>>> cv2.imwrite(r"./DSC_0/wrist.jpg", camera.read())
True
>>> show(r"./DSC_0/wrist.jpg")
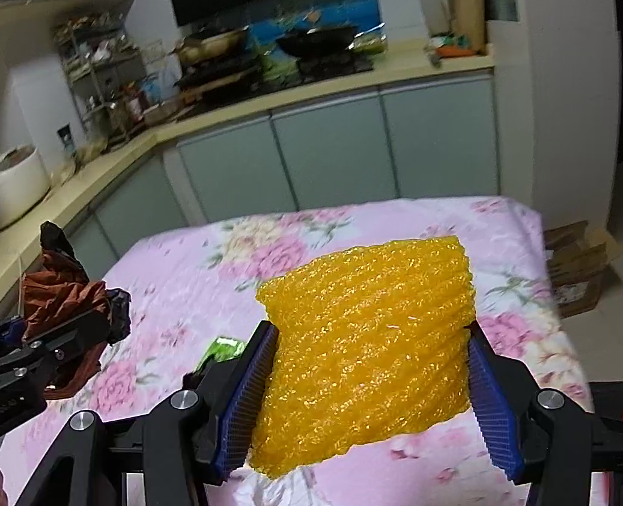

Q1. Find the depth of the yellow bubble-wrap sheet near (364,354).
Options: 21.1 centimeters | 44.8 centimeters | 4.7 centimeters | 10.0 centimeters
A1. 10.0 centimeters

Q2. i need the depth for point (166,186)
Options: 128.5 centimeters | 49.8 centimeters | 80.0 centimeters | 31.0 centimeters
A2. 128.5 centimeters

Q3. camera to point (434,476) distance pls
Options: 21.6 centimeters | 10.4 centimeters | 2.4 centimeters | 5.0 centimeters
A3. 21.6 centimeters

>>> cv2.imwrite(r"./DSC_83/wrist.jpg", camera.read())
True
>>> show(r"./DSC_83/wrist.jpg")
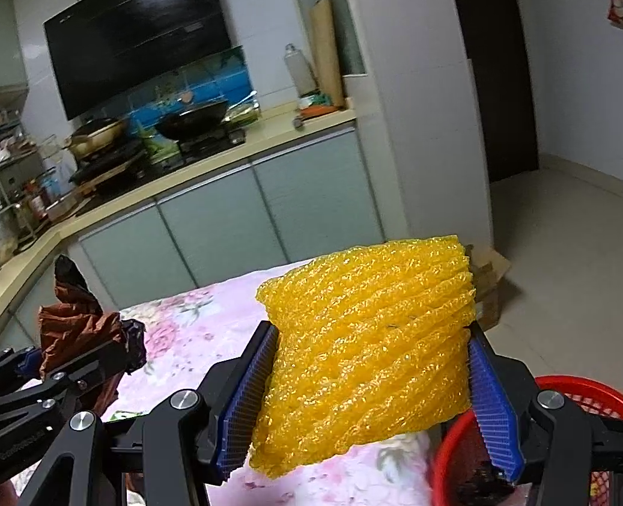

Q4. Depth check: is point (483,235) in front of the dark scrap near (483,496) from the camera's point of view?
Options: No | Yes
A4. No

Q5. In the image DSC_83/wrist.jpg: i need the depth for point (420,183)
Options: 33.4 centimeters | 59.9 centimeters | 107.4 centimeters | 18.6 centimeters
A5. 107.4 centimeters

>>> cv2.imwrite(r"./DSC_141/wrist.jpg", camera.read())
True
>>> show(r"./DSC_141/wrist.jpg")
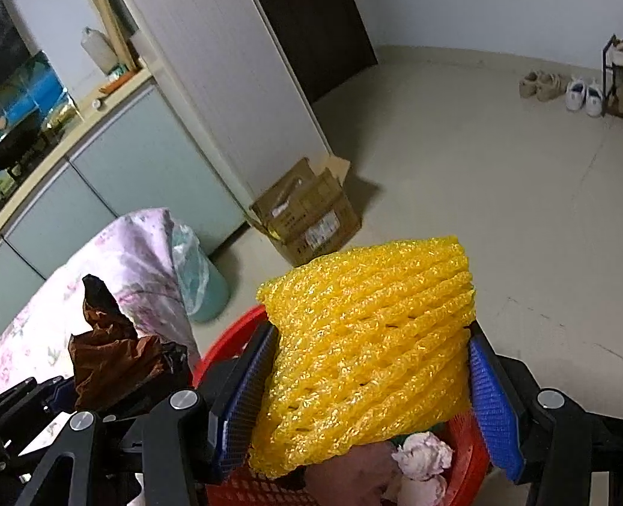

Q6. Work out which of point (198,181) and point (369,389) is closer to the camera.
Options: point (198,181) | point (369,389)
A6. point (369,389)

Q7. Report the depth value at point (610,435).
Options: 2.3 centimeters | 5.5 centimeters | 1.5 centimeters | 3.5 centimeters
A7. 5.5 centimeters

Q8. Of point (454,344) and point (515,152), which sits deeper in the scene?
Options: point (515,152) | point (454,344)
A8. point (515,152)

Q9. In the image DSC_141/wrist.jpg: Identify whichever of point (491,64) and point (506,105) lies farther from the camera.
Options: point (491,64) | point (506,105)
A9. point (491,64)

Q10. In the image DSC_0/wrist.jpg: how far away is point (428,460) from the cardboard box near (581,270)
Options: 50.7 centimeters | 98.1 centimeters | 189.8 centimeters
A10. 98.1 centimeters

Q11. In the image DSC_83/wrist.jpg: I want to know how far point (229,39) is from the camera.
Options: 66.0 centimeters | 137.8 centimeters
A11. 137.8 centimeters

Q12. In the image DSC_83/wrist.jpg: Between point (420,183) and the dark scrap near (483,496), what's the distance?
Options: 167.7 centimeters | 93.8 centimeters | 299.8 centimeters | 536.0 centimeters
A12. 93.8 centimeters

